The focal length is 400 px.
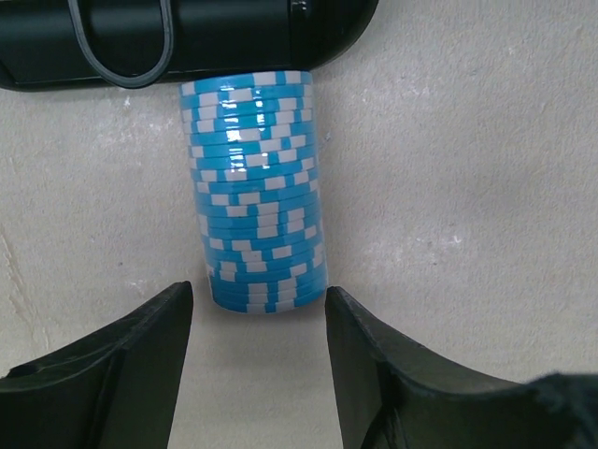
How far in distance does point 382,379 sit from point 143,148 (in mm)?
116

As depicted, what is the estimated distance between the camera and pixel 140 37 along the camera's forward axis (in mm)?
113

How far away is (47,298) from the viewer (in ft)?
0.533

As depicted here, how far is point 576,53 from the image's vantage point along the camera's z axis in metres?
0.139

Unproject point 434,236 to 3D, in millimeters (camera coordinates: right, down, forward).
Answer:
(52, 4, 156)

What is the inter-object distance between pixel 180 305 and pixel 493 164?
12.0cm

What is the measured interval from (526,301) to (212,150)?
137 mm

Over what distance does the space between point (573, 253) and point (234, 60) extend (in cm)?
14.4

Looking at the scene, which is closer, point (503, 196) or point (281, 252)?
point (281, 252)

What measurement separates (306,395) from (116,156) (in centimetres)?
12.7

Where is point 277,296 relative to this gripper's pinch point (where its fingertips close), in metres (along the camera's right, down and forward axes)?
(0.009, -0.004, -0.027)

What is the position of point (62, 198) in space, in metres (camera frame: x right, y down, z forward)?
(-0.091, -0.010, 0.150)

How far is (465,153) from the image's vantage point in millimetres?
147

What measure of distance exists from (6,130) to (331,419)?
0.583 ft

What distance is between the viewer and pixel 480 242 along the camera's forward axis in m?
0.157

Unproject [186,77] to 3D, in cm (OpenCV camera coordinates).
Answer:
(-3.6, -4.7, 12.8)

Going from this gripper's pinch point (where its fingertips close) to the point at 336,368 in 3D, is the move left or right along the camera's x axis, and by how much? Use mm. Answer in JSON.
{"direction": "right", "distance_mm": 26}

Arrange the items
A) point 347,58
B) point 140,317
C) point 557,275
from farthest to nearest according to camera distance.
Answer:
point 557,275 > point 347,58 > point 140,317

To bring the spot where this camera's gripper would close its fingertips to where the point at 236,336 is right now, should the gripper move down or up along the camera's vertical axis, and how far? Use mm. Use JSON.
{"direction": "down", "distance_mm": 22}

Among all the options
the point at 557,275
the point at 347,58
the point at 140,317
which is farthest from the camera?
the point at 557,275

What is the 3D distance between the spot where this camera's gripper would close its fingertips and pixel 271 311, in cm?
2.7

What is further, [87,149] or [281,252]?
[87,149]

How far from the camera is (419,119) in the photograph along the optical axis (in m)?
0.144

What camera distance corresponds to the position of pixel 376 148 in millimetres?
146

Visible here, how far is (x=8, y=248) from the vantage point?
0.511 ft

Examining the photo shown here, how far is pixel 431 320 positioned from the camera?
0.167 meters
